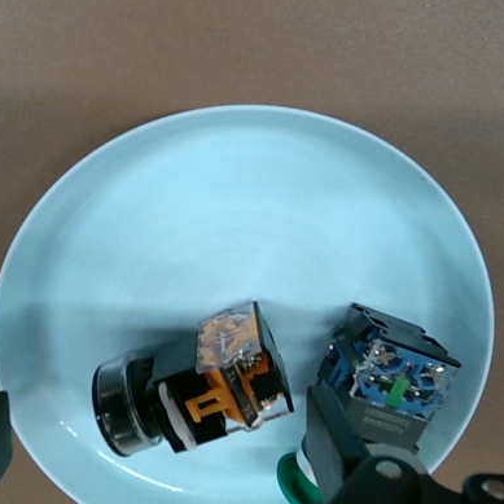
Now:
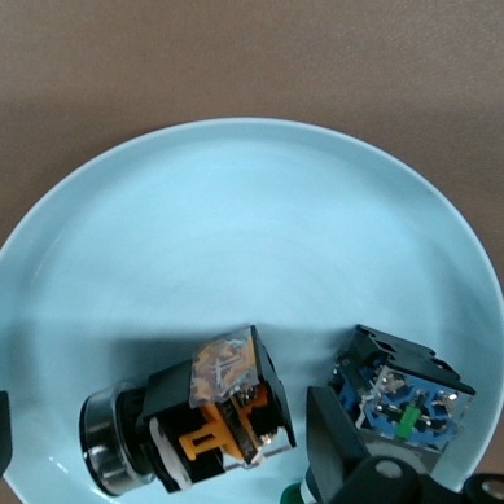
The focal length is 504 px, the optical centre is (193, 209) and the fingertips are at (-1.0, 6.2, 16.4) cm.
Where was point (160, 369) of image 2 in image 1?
[167, 340]
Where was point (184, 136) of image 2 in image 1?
[194, 122]
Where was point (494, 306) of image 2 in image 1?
[481, 288]
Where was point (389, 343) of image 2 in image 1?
[382, 320]
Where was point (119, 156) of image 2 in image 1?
[133, 139]
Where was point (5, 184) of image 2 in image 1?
[25, 165]
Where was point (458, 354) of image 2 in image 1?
[446, 331]
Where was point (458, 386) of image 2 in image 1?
[445, 359]
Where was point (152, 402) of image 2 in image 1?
[161, 368]
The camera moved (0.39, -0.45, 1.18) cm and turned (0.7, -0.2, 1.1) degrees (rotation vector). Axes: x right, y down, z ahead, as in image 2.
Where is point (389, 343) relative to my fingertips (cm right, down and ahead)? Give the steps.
Same point in image 1: (382, 320)
Lens distortion: small
Without the rotation = (382, 320) rotated by (-0.7, 0.2, -1.1) degrees = (387, 323)
Shift in y = 323 - 343 = -20 px
Pixels from centre = 323 - 209 = 114 px
Depth = (focal length * move down - pixels from centre * move ahead) / shift = (504 * (-0.45) - 114 * 1.18) / (-20) = (-226.8 - 134.52) / (-20) = -361.32 / (-20) = 18.1 cm
Right of the camera = (x - centre x) * depth / focal length = (389 - 193) * 18.1 / 504 = 7.0 cm
Down from the camera = (y - centre y) * depth / focal length = (343 - 209) * 18.1 / 504 = 4.8 cm
Offset = (right, down, depth) - fingertips = (7.0, 4.8, 18.1) - (-1.0, 6.2, 16.4) = (8.0, -1.4, 1.7) cm
If I closed now, would that point be between the fingertips? no
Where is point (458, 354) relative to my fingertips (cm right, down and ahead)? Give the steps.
Same point in image 1: (446, 331)
Lens distortion: small
Without the rotation = (446, 331) rotated by (-0.7, 0.2, -1.1) degrees = (451, 333)
Shift in y = 333 - 354 = -21 px
Pixels from centre = 333 - 209 = 124 px
Depth = (focal length * move down - pixels from centre * move ahead) / shift = (504 * (-0.45) - 124 * 1.18) / (-21) = (-226.8 - 146.32) / (-21) = -373.12 / (-21) = 17.8 cm
Right of the camera ≈ 9.5 cm
Down from the camera ≈ 5.2 cm
Offset = (right, down, depth) - fingertips = (9.5, 5.2, 17.8) - (-1.0, 6.2, 16.4) = (10.5, -1.0, 1.4) cm
If I closed now, would that point be between the fingertips? no
